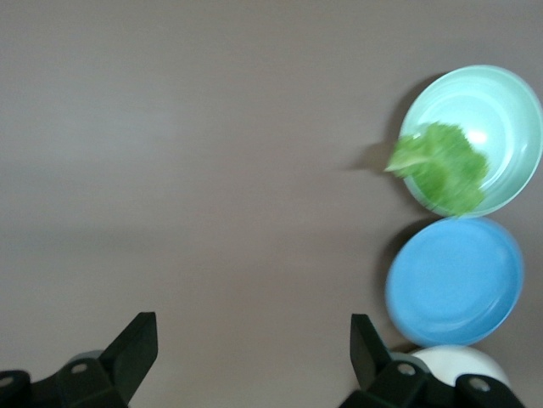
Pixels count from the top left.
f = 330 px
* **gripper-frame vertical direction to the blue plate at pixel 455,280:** down
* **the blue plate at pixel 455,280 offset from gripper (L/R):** right by 10.8 inches
